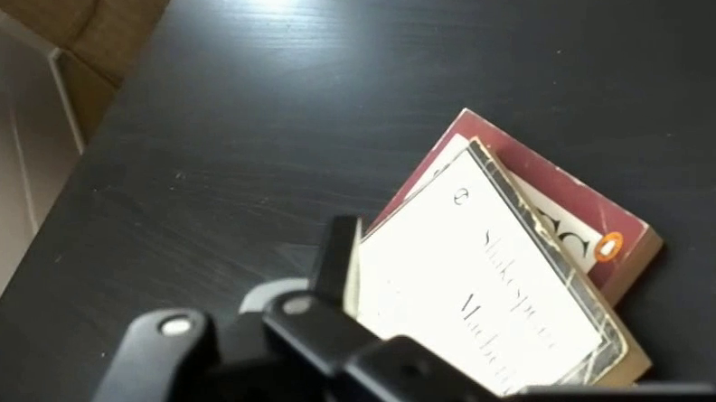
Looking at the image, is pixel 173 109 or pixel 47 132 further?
pixel 47 132

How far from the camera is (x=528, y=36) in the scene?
30.2 centimetres

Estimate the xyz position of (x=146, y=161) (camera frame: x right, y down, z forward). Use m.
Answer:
(-0.149, -0.029, 0.484)

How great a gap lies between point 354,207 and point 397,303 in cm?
9.6

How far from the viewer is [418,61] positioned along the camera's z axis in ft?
1.131

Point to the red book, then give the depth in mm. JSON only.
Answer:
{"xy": [579, 199], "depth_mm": 235}

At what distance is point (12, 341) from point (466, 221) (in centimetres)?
39.0

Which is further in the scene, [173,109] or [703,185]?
[173,109]

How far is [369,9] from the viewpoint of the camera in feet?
1.282

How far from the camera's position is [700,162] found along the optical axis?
22.7cm

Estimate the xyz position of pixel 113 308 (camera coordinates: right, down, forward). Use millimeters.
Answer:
(-151, 66, 429)

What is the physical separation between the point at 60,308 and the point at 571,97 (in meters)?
0.369

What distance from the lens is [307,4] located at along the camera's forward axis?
437 millimetres

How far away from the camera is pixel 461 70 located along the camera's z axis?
1.055 ft

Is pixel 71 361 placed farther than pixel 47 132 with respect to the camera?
No

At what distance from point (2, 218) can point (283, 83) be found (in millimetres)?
946

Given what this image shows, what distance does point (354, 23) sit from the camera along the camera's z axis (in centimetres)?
39.5

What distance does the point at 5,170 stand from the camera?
4.350ft

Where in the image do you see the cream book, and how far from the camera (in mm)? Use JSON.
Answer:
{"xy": [460, 280], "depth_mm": 225}
